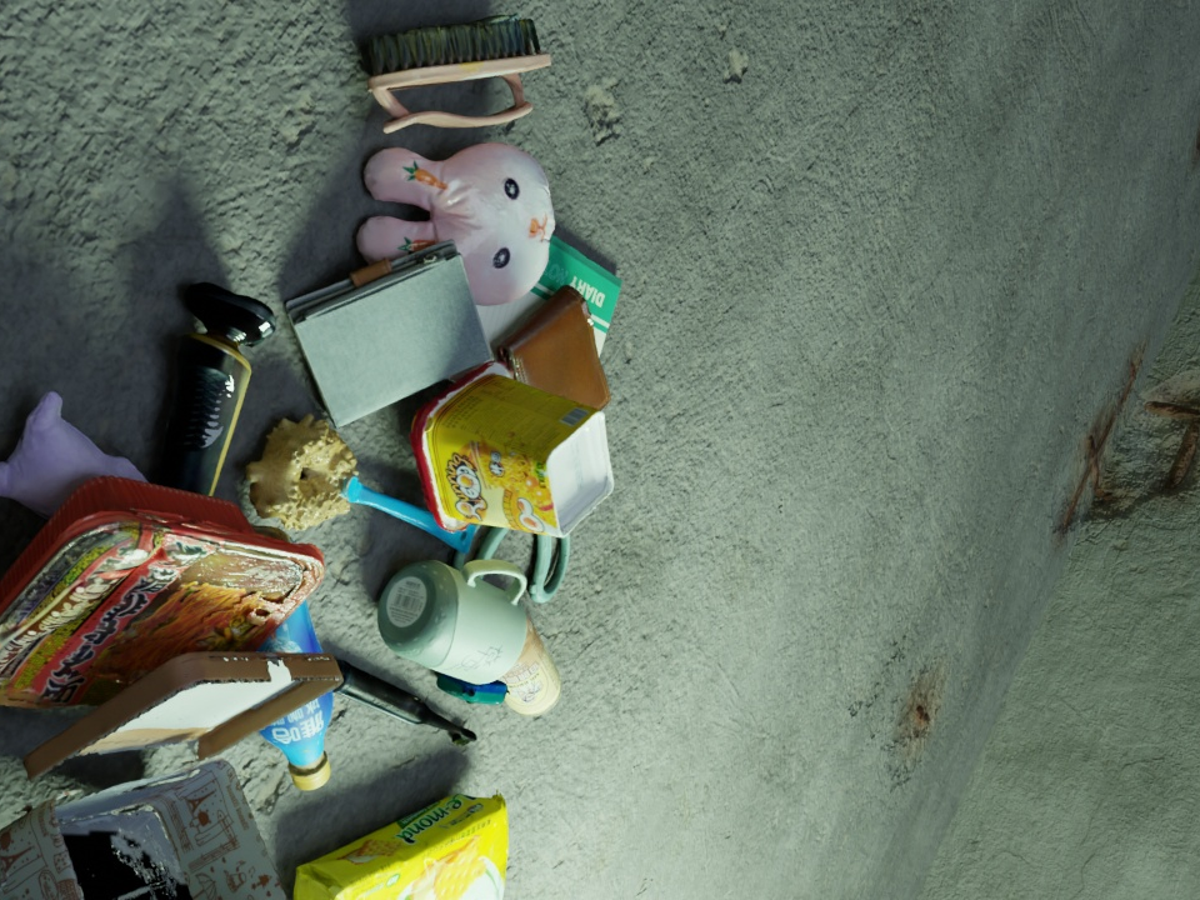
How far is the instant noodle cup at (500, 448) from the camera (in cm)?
88.0
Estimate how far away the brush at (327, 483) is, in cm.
87.8
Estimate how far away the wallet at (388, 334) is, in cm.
82.8
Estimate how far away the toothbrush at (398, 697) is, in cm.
98.6
